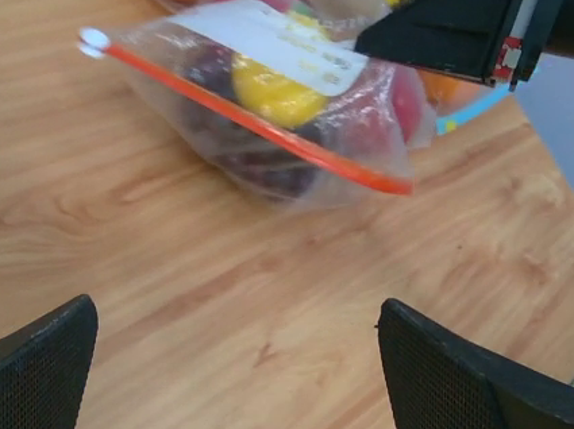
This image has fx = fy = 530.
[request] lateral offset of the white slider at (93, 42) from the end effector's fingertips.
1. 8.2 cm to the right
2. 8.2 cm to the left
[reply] 2
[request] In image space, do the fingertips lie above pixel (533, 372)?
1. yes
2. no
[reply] 1
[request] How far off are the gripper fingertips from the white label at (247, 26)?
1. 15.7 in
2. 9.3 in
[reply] 2
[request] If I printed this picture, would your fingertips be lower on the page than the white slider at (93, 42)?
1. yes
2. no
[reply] 1
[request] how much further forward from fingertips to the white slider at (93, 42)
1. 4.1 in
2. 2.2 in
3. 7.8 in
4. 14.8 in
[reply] 3
